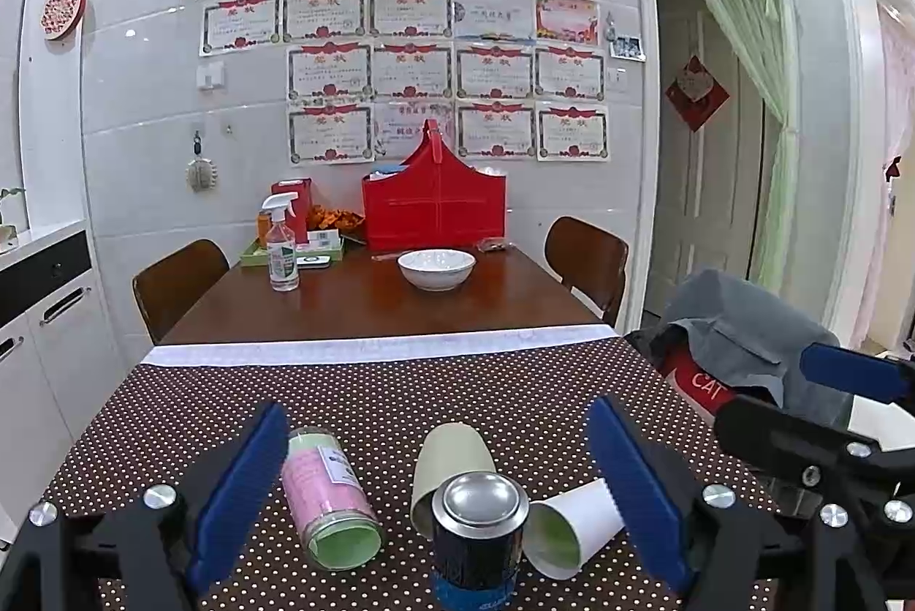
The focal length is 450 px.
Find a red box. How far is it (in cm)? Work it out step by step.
Location: (438, 203)
Opposite edges: (362, 187), (505, 180)
Apparent size = sqrt((505 - 362)**2 + (187 - 180)**2) = 143 px
Physical size ~ 40.8 cm
Distance from the camera = focal length * physical size / apparent size = 450 * 40.8 / 143 = 128.4 cm
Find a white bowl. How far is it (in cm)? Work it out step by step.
Location: (454, 272)
Opposite edges: (401, 270), (472, 270)
Apparent size = 472 - 401 = 71 px
Physical size ~ 14.8 cm
Distance from the camera = focal length * physical size / apparent size = 450 * 14.8 / 71 = 93.8 cm
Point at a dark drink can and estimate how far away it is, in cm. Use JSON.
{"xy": [478, 510], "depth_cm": 25.7}
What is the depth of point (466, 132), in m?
1.390
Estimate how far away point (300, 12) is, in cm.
119.3
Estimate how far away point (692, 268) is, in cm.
224.6
